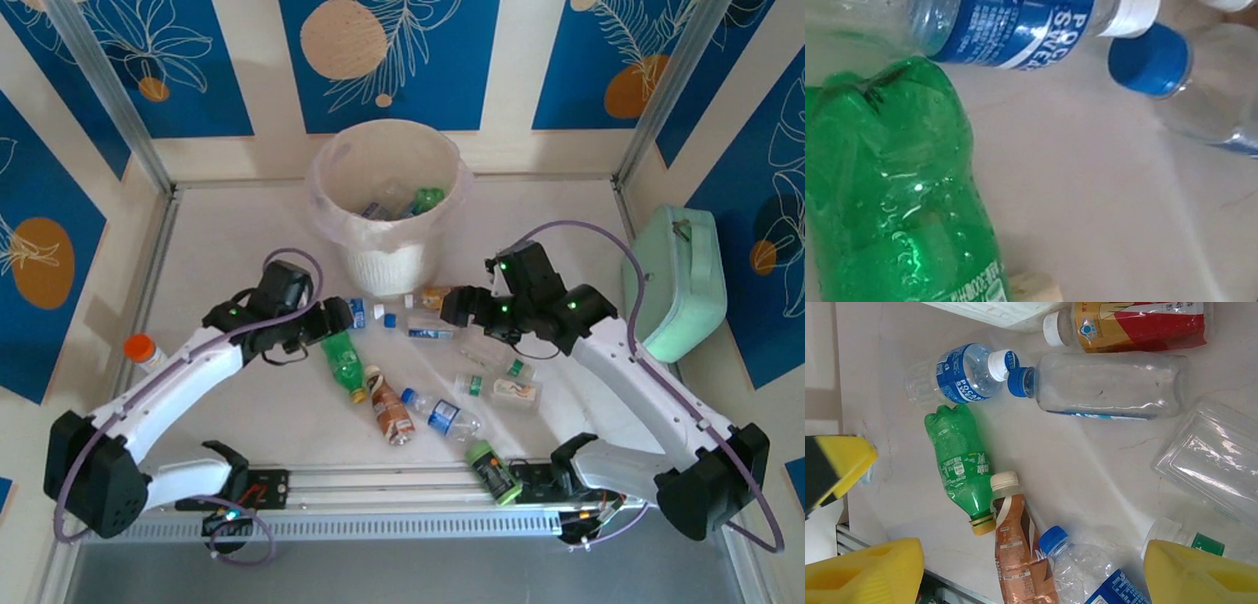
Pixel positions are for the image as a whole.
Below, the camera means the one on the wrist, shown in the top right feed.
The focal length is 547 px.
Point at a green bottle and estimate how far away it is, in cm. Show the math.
Position in the image: (898, 247)
Opposite edges: (818, 276), (993, 232)
Apparent span = sqrt((993 - 818)^2 + (276 - 232)^2) = 180 px
Physical span: about 5.6 cm
Distance from the camera = focal length * physical span / apparent span = 547 * 5.6 / 180 = 17.0 cm
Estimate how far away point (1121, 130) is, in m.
0.27
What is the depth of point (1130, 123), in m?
0.27
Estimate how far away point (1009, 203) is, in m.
0.24
